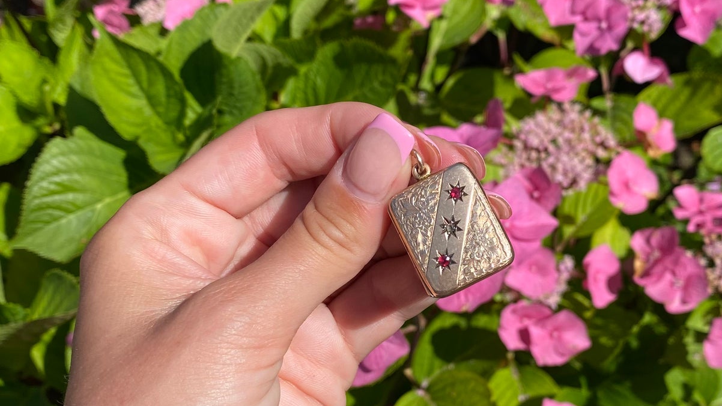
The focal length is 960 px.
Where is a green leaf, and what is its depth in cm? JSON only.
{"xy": [139, 99], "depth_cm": 48.4}
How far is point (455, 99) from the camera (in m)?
0.586
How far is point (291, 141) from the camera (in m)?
0.405
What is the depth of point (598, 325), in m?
0.536
